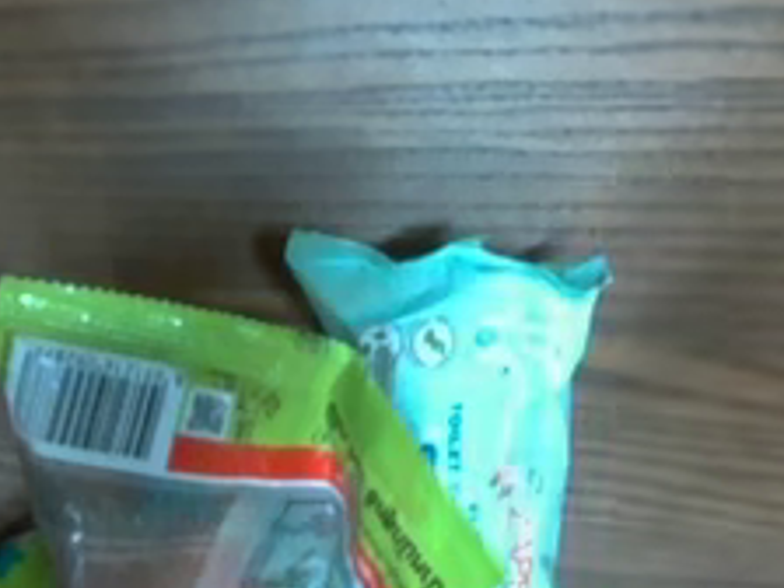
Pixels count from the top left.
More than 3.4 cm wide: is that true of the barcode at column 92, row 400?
No
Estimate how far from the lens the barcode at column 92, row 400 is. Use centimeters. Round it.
24 cm
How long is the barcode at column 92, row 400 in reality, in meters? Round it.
0.03 m
